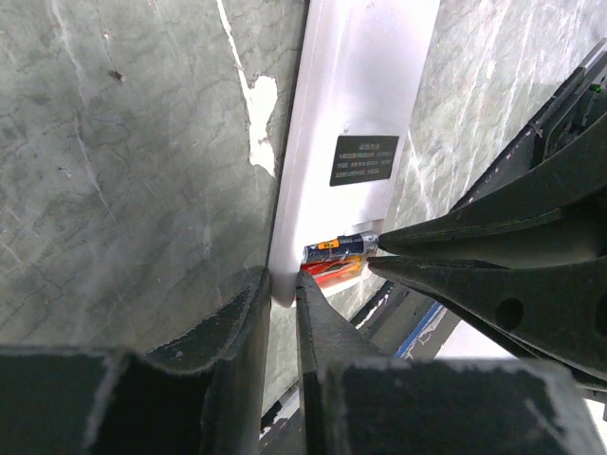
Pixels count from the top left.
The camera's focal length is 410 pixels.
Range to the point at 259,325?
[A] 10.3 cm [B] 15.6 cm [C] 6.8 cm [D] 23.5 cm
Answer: A
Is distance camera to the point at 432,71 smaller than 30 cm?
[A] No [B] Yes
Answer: B
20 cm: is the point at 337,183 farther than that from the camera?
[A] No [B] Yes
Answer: A
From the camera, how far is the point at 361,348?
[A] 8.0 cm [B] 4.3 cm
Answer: A
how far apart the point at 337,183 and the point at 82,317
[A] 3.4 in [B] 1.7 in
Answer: A
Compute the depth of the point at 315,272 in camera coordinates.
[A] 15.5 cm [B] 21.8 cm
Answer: A
